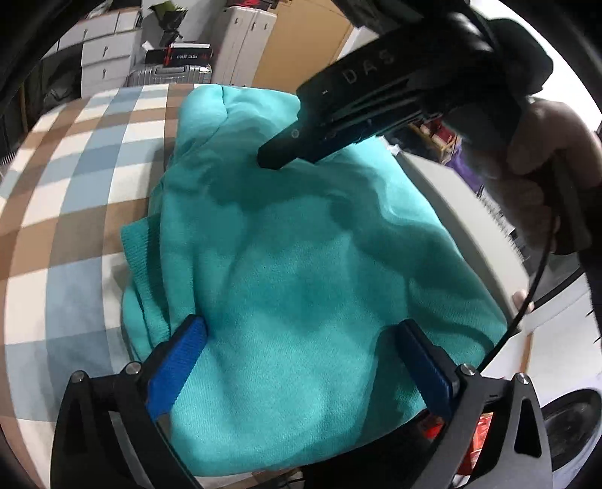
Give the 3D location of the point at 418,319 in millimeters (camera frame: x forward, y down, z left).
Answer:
(124, 35, -72)

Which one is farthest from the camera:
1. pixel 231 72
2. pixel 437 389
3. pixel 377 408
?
pixel 231 72

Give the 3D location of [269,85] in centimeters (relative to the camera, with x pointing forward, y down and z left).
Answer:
(167.0, -163.4, 28.0)

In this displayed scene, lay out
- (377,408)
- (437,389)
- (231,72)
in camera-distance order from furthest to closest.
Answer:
(231,72) > (377,408) > (437,389)

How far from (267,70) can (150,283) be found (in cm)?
220.9

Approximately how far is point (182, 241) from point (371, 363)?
125 mm

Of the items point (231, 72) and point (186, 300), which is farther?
point (231, 72)

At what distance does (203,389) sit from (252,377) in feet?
0.089

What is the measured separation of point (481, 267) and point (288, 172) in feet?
1.253

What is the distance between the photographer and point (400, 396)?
100 mm

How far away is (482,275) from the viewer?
0.319 metres

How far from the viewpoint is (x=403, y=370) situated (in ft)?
0.352

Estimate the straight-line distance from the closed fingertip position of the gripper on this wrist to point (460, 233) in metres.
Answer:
0.379

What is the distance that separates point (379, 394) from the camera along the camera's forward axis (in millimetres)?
103

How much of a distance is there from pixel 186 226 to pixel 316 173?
9.5 centimetres

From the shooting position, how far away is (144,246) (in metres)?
0.122

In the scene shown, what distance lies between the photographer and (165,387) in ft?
0.227

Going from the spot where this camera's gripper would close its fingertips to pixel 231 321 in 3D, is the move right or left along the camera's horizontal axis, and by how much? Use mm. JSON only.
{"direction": "left", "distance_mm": 34}

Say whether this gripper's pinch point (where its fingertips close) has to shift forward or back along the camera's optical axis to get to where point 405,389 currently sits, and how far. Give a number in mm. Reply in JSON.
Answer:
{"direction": "back", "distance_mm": 29}

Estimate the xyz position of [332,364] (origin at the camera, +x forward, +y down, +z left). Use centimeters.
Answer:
(10.8, 5.2, -1.6)

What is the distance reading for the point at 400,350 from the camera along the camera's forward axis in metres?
0.109

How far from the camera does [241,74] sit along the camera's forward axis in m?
1.067

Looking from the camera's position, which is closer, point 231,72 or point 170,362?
point 170,362

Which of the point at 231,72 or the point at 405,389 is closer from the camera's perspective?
the point at 405,389

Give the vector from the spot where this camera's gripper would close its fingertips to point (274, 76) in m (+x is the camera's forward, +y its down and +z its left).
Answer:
(1.472, -1.725, 0.235)

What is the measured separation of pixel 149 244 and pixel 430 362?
0.167m

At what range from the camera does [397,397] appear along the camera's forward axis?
0.100 metres
